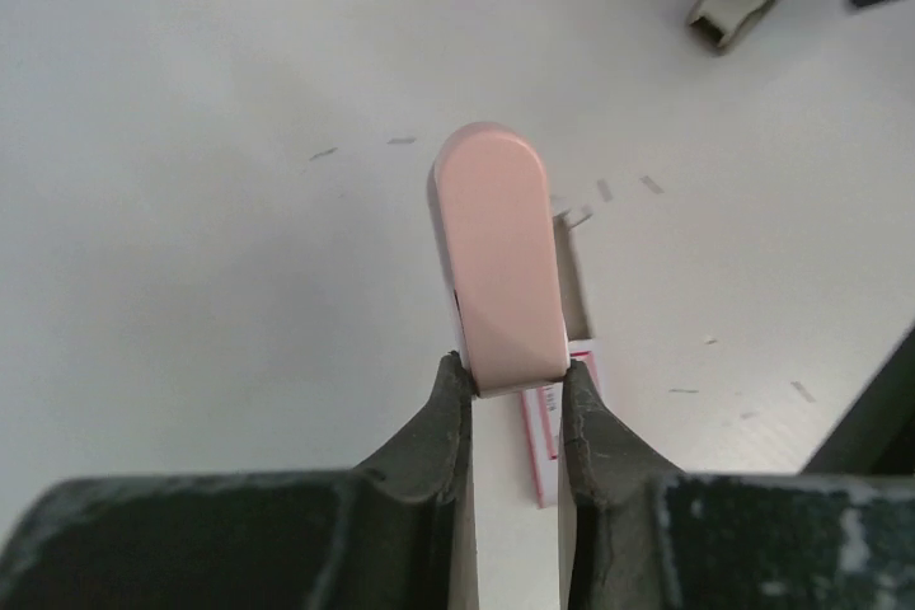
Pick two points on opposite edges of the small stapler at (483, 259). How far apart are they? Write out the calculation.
Real size ≈ 2.5 cm
Endpoints: (443, 267), (555, 247)
Apparent size = √((555 - 443)² + (267 - 247)²) = 114 px
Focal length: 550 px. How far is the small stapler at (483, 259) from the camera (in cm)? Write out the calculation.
Depth = focal length × real size / apparent size = 550 × 2.5 / 114 = 12.1 cm
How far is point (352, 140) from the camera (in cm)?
27.2
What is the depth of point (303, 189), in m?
0.26
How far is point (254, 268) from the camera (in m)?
0.25
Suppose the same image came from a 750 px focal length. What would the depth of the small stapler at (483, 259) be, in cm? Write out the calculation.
Depth = focal length × real size / apparent size = 750 × 2.5 / 114 = 16.4 cm
